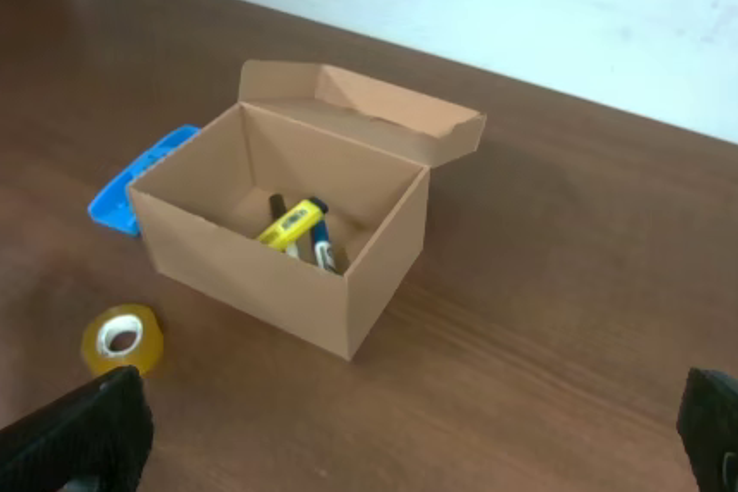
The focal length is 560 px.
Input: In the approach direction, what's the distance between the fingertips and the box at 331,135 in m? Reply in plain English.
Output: To be level with the box at 331,135, the gripper must still advance 0.386 metres.
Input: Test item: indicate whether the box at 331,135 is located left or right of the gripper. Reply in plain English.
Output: Horizontally, the box at 331,135 is offset from the gripper to the left.
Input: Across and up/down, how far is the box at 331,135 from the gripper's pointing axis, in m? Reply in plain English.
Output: The in-plane displacement from the gripper axis to the box at 331,135 amounts to 0.079 metres to the left and 0.085 metres down.
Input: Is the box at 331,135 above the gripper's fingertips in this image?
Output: Yes.
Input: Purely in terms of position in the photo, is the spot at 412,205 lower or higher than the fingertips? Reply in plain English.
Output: In the photo, the spot at 412,205 appears higher than the fingertips.
